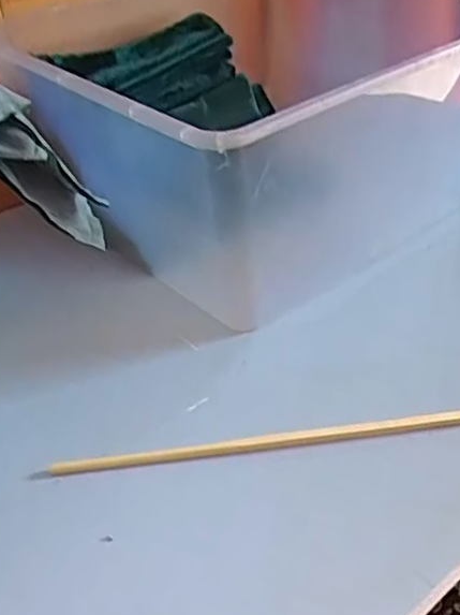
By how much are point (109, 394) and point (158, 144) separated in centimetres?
14.5

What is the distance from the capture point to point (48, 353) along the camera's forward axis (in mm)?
438

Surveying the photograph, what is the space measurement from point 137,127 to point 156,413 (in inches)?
6.14

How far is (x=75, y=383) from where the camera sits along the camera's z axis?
41.7cm

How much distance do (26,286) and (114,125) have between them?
143 mm

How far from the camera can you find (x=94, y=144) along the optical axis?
1.452 feet

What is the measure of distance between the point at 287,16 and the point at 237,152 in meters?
0.399

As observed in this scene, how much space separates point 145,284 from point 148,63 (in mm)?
177

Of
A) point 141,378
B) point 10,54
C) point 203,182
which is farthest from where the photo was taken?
point 10,54

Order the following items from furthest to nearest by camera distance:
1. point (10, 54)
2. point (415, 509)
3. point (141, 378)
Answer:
point (415, 509) > point (10, 54) > point (141, 378)

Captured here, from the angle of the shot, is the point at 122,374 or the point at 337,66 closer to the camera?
the point at 122,374

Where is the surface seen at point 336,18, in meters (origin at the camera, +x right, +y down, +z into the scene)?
(0.098, -0.264, 0.647)

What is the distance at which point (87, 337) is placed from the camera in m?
0.450

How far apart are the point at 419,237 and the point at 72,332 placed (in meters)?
0.267

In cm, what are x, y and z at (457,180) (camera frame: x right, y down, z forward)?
(17.3, -9.6, 52.4)

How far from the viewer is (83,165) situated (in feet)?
1.565

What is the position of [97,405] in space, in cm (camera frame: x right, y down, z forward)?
(-7.7, 5.7, 40.4)

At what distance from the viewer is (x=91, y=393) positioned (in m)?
0.411

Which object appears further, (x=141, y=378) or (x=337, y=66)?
(x=337, y=66)

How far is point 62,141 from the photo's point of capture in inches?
19.08

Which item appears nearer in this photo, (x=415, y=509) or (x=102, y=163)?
(x=102, y=163)

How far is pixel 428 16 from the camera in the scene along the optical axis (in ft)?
1.907

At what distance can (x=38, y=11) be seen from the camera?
553 millimetres
